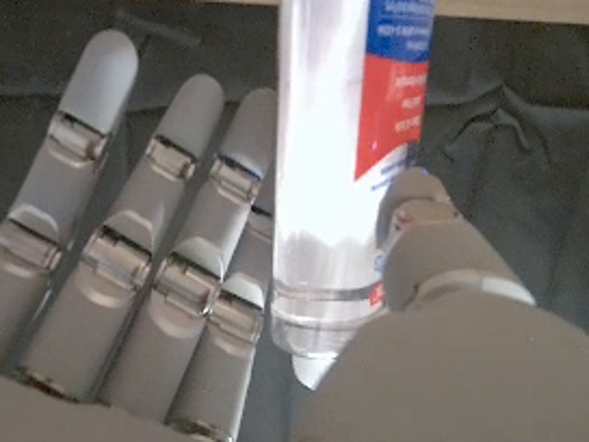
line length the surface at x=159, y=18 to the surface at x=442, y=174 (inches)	13.7
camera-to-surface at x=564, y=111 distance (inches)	23.7
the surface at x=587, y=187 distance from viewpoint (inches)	24.4
